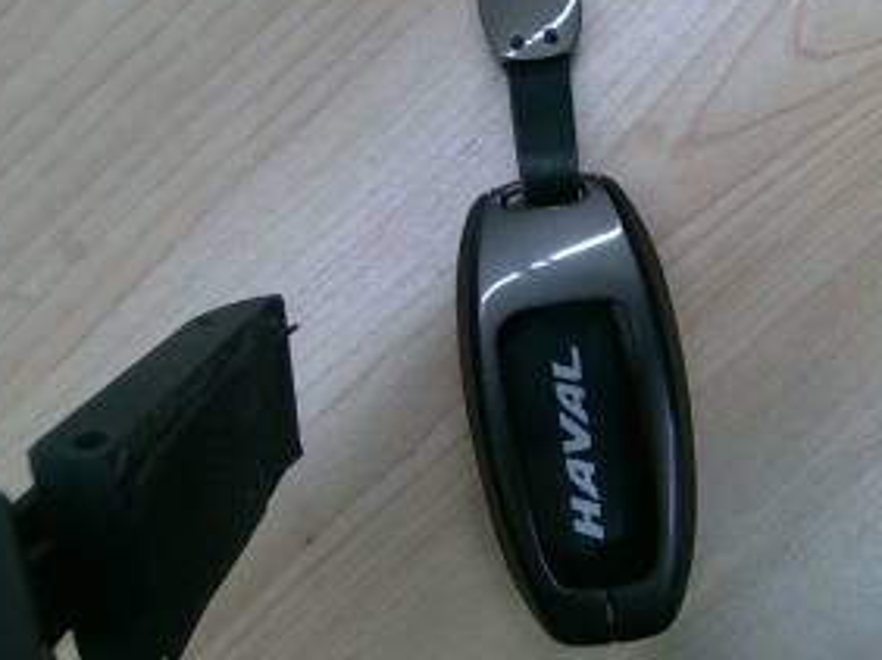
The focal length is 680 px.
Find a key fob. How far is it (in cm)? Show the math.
Position in the image: (577, 392)
Opposite edges: (470, 427), (687, 396)
Size in pixels = √((687 − 470)² + (427 − 396)²) = 219 px
Real size ≈ 3.9 cm
Depth = focal length × real size / size in pixels = 680 × 3.9 / 219 = 12.1 cm
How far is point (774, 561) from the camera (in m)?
0.139
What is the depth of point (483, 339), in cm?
12.1
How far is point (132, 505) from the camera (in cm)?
6.0
